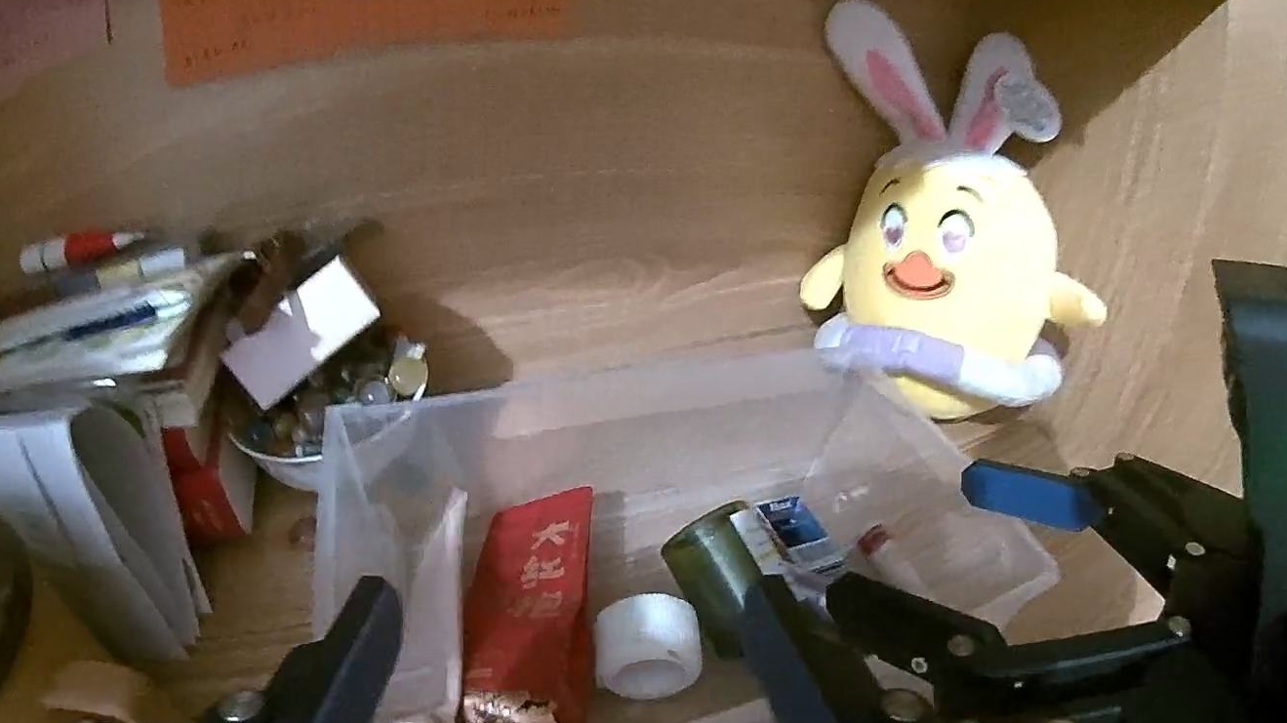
**Working rightmost-first in the camera view, which should be grasped before the other, the white tape roll located at (647, 646) or the white tube located at (422, 582)?**
The white tape roll

**Within the frame, could more equal-width items be lined up side by side to the right of the white tube located at (422, 582) than to its left?**
Yes

**Between the claim that the white tape roll located at (647, 646) is further left than the yellow bunny-eared plush located at (953, 309) and the claim that the yellow bunny-eared plush located at (953, 309) is further left than the white tape roll located at (647, 646), which is correct, the first claim or the second claim?**
The first claim

